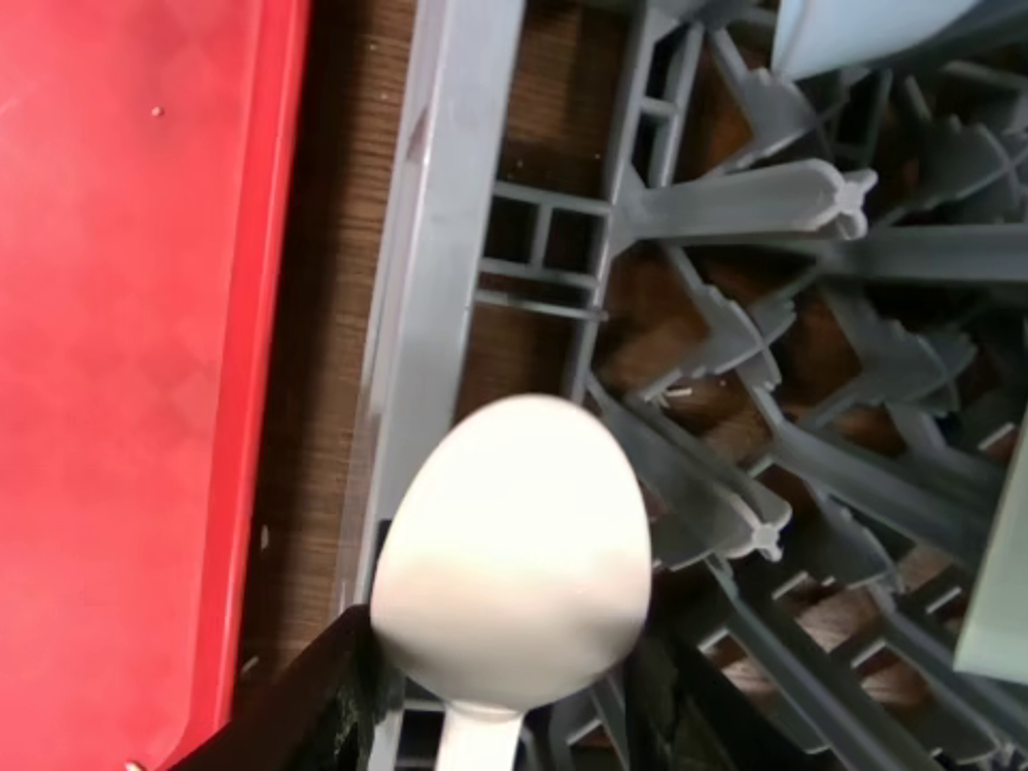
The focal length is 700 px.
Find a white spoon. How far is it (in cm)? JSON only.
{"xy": [510, 602], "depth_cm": 8.9}
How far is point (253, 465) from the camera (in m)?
0.181
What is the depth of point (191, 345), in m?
0.179
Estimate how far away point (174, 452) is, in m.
0.184
